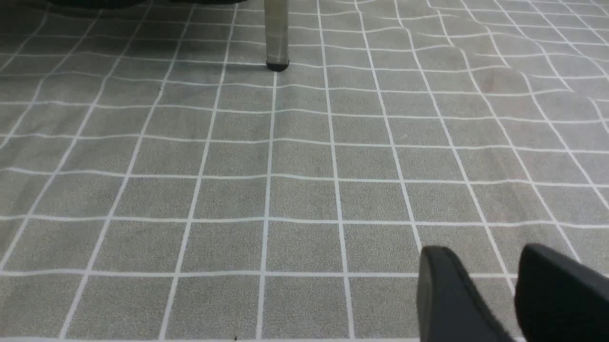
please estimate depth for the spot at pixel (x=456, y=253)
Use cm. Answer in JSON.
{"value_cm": 26.5}
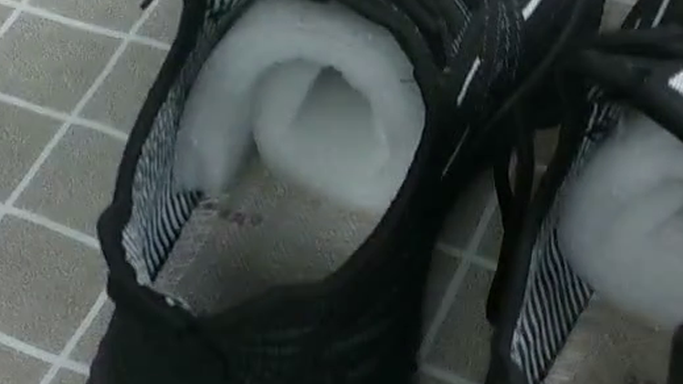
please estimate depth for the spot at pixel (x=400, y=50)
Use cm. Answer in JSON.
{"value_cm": 28.9}
